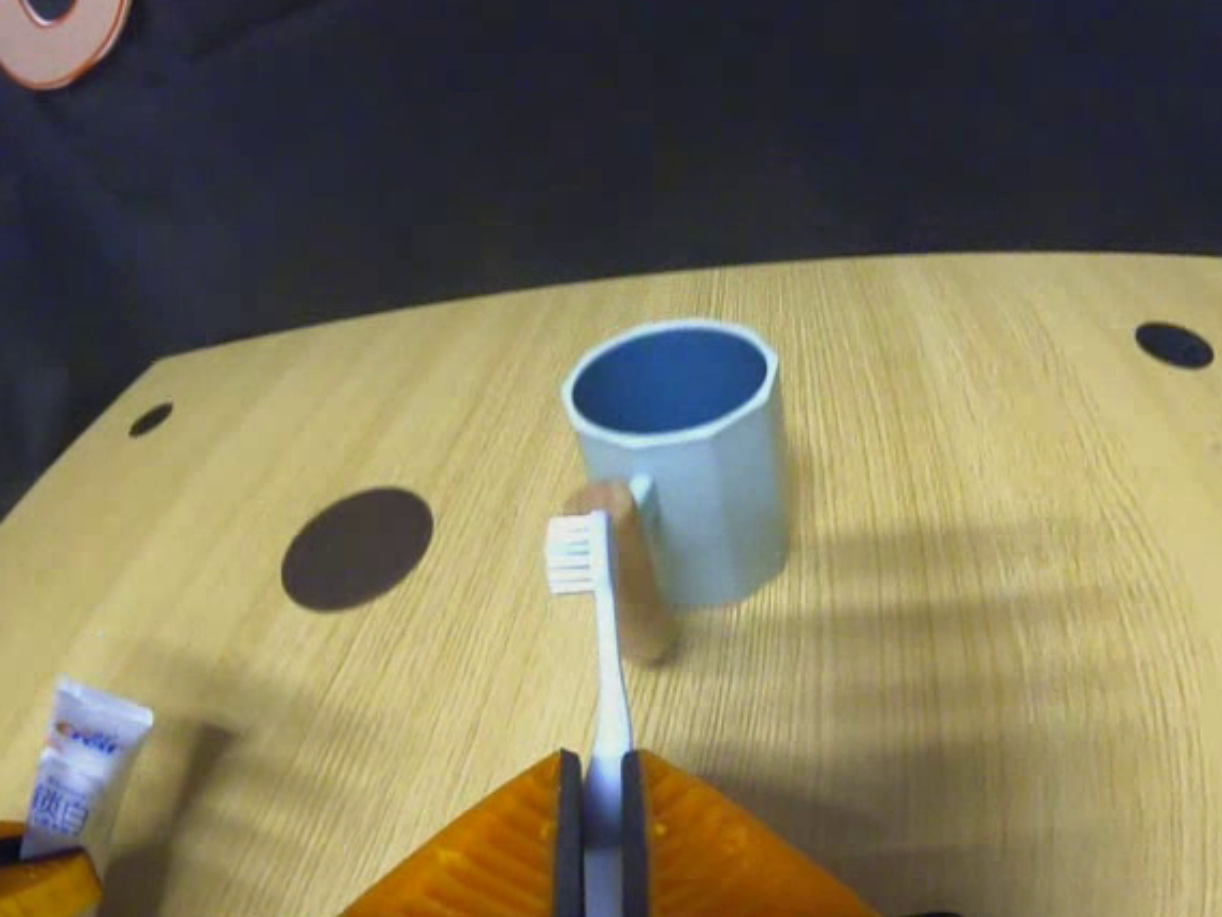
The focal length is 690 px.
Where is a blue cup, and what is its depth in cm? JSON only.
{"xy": [690, 471], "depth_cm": 23.3}
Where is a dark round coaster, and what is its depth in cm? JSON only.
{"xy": [355, 548], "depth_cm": 35.9}
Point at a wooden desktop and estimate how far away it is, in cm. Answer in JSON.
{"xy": [1034, 707], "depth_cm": 19.5}
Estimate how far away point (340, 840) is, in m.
0.219
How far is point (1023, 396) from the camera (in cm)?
32.3
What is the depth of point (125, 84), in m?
0.391
